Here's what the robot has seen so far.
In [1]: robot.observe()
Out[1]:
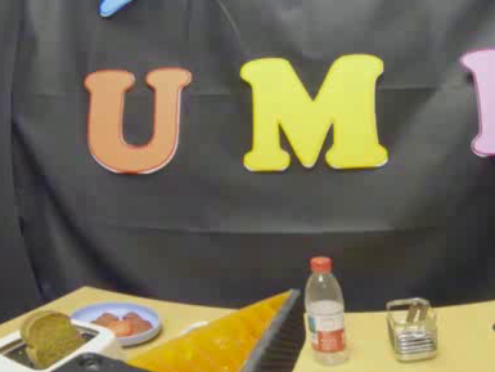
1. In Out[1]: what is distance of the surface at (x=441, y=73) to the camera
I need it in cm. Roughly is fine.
90 centimetres
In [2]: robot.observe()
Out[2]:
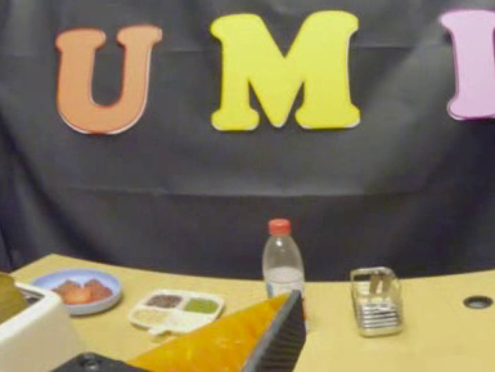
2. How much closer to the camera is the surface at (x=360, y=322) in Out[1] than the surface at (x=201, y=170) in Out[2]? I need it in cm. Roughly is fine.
20 centimetres
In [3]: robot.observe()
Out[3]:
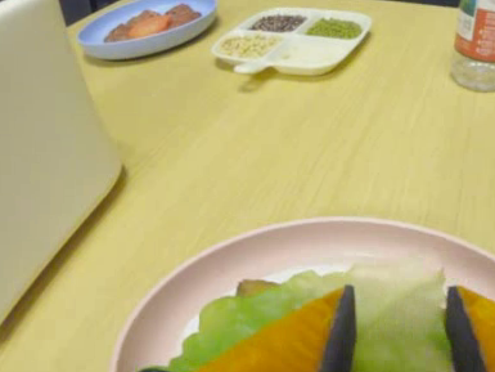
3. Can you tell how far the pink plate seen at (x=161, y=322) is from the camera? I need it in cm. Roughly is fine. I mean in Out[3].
20 centimetres
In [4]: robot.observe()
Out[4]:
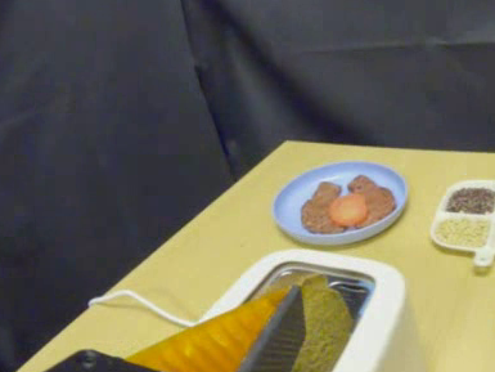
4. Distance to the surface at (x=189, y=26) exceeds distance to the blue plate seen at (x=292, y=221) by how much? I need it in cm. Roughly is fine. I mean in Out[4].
30 centimetres
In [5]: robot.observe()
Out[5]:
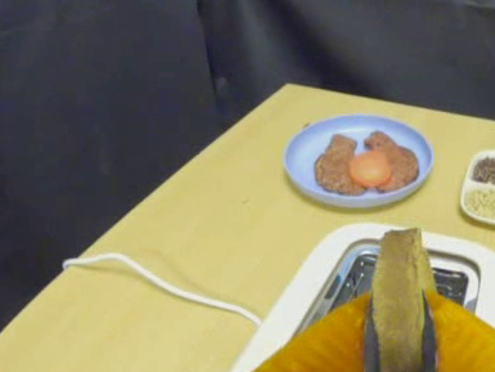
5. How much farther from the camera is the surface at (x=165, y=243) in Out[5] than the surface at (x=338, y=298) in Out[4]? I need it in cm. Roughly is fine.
23 centimetres
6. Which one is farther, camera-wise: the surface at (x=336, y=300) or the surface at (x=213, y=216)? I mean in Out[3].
the surface at (x=213, y=216)
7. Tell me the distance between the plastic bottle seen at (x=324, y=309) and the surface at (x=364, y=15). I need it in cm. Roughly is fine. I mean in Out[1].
80 centimetres
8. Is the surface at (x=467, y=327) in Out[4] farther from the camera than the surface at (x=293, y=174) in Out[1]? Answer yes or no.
no
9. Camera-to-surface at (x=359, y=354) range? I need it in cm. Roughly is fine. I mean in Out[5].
10 centimetres
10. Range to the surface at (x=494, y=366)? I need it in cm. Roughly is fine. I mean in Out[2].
47 centimetres
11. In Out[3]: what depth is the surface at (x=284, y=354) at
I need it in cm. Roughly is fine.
11 centimetres
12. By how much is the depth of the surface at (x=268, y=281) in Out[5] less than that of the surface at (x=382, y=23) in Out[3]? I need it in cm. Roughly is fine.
6 centimetres
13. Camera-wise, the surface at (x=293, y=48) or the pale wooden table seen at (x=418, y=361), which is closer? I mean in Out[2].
the pale wooden table seen at (x=418, y=361)
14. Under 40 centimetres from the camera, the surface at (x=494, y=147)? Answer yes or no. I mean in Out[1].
no
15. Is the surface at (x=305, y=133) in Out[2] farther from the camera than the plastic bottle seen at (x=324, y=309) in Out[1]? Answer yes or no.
yes
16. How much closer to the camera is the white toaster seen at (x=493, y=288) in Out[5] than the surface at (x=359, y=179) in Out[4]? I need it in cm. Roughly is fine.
44 centimetres
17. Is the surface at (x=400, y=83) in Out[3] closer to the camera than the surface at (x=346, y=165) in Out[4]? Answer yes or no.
yes
